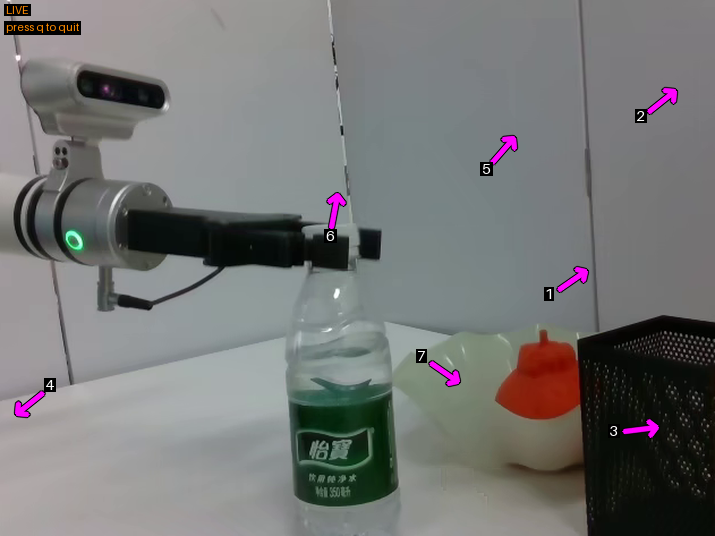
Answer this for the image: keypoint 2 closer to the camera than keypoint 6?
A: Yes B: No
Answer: A
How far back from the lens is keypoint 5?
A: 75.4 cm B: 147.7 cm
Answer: A
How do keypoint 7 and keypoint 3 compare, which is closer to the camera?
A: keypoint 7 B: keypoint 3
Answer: B
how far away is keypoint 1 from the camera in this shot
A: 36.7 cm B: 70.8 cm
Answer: B
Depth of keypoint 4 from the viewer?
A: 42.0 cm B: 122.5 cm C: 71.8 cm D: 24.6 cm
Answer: C
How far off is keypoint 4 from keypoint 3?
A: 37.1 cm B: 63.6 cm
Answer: B
